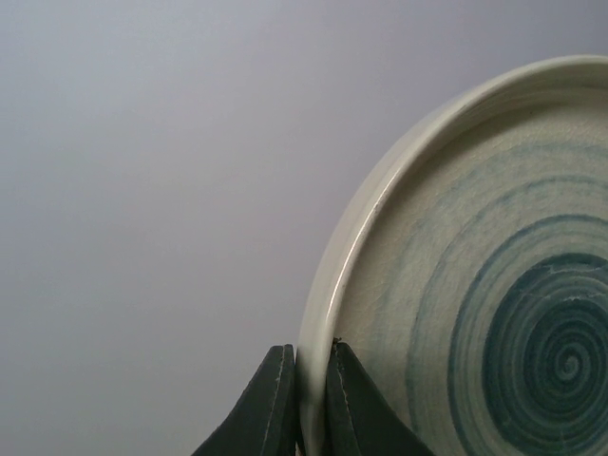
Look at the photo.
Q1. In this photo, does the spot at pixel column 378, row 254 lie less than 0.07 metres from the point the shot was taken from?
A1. No.

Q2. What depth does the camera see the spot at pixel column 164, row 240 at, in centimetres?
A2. 41.8 centimetres or so.

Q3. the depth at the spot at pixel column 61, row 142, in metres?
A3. Estimated at 0.381 metres.

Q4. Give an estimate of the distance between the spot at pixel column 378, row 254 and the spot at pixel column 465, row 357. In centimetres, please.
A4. The distance is about 4.4 centimetres.

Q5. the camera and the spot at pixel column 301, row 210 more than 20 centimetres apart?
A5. Yes.

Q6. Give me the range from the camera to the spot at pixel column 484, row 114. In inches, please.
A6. 3.9 inches from the camera.

